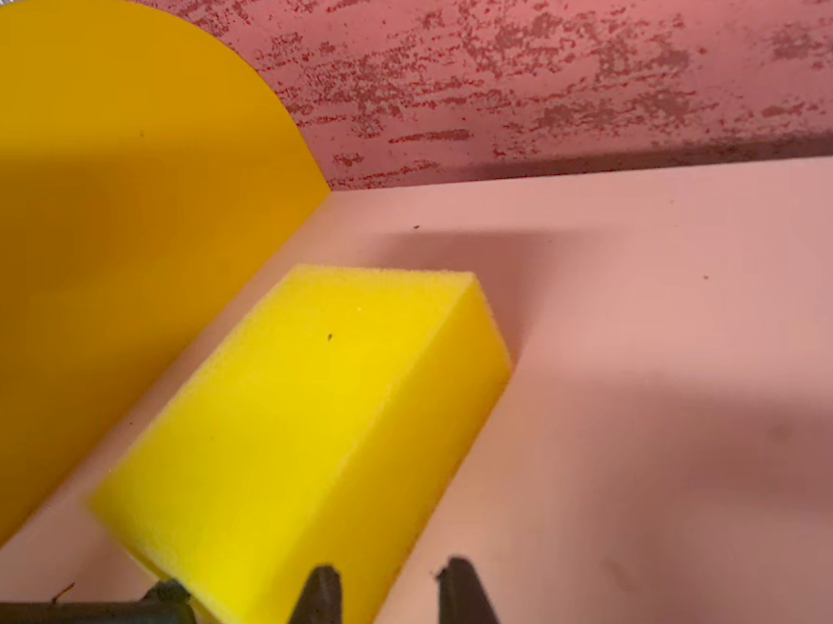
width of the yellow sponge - 0.086 m
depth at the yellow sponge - 0.134 m
